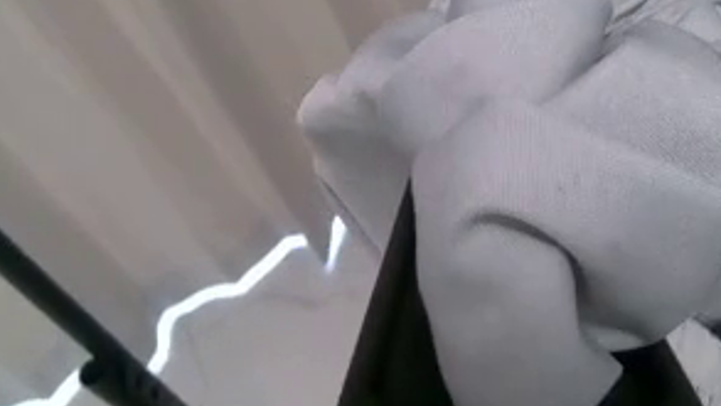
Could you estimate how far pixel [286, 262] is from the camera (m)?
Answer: 1.61 meters
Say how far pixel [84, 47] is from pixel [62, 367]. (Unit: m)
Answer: 0.68 meters
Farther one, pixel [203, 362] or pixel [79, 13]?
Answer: Pixel [203, 362]
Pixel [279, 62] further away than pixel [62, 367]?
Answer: No
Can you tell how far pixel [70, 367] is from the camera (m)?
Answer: 1.57 meters
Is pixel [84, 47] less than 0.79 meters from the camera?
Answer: No
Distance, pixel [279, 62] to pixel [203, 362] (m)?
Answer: 0.59 meters
